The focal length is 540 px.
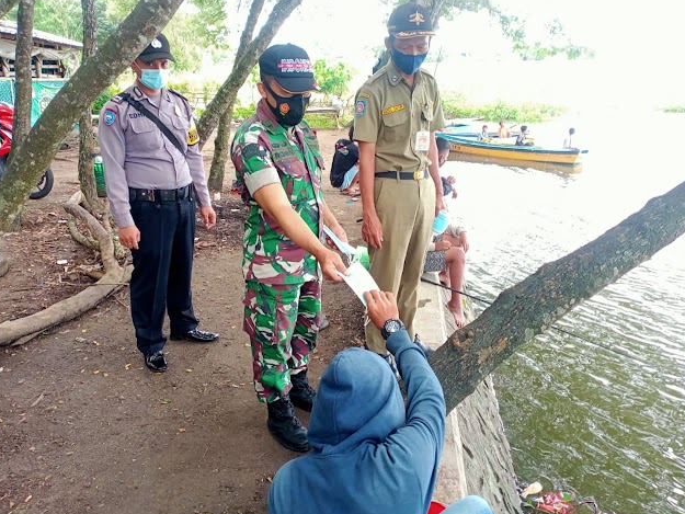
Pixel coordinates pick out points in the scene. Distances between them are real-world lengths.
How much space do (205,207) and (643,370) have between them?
178 inches

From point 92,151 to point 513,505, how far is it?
5.41 meters

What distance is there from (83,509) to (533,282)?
7.03ft

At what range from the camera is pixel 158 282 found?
3171 mm

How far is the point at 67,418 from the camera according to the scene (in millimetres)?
2913

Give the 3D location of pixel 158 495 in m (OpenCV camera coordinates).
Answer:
(-0.81, 1.05, 2.38)

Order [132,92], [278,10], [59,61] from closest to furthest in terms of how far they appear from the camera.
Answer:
[132,92]
[278,10]
[59,61]

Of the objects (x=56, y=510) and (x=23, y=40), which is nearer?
(x=56, y=510)

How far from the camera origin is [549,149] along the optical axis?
16.3 metres

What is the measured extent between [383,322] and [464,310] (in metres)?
4.16

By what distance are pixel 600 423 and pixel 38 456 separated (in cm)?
418

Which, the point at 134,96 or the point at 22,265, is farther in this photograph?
the point at 22,265

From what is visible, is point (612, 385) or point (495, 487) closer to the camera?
point (495, 487)

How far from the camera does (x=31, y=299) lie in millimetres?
4365

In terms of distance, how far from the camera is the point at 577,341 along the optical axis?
589cm

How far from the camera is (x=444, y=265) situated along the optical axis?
4722 millimetres

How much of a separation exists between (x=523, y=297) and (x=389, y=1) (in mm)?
11496

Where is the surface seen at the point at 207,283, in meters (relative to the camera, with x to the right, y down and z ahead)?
(-1.23, 0.24, 4.92)

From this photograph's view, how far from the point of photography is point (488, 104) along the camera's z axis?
31.6 meters

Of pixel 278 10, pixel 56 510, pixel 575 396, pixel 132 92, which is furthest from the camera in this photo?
pixel 278 10

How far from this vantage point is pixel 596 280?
2190mm

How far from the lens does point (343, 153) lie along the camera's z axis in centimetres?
393

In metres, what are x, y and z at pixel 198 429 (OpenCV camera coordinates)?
(-0.76, 0.91, 2.86)
